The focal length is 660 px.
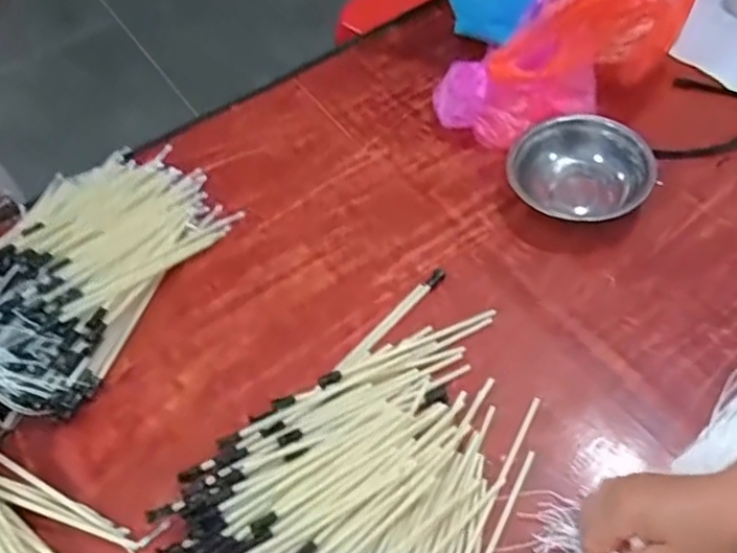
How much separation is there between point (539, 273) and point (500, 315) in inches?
2.93

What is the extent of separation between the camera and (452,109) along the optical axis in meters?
0.835

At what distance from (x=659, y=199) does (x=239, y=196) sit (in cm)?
51.8

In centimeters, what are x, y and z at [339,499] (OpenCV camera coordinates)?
(-2.4, 19.2, 57.0)

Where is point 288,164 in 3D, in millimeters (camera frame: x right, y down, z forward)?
(-103, -147, 886)

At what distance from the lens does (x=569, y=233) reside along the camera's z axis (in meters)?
0.758

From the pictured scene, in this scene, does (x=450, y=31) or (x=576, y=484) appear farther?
(x=450, y=31)

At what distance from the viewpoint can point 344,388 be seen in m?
0.645

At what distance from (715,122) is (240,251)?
2.062 ft

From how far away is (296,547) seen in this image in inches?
21.87

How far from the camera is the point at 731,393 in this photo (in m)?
0.594

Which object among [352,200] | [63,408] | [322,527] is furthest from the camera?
[352,200]

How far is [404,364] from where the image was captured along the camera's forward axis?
659mm

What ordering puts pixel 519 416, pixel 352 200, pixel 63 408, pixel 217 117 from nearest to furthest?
pixel 519 416 → pixel 63 408 → pixel 352 200 → pixel 217 117

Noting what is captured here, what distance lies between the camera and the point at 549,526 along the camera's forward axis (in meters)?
0.554

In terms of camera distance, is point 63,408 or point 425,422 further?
point 63,408

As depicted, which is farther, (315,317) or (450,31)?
(450,31)

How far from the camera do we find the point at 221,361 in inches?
28.11

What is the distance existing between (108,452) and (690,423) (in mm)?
567

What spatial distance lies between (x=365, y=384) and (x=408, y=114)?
1.332 feet

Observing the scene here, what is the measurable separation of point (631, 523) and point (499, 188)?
1.478 feet

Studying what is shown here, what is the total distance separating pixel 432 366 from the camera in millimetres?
659

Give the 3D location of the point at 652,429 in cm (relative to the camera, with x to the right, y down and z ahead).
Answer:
(26.8, 14.4, 59.2)
